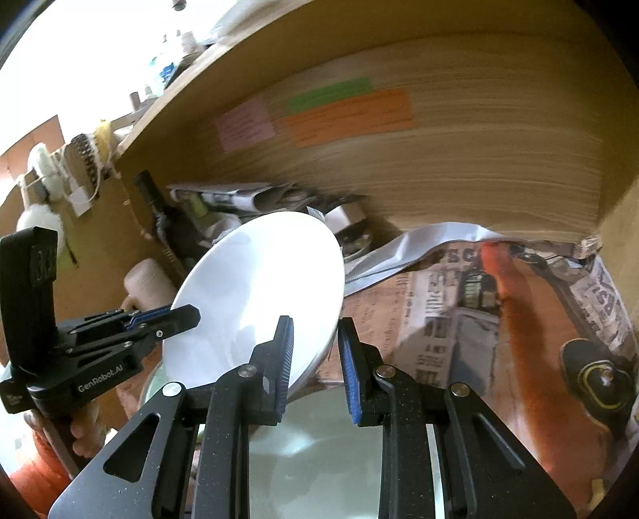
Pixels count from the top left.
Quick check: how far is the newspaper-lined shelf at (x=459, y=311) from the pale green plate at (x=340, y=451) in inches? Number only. 9
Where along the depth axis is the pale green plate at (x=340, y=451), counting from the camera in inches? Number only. 7
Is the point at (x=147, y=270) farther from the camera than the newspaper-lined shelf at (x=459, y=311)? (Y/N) Y.
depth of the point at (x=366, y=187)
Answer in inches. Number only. 16
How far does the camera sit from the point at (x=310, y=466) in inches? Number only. 7
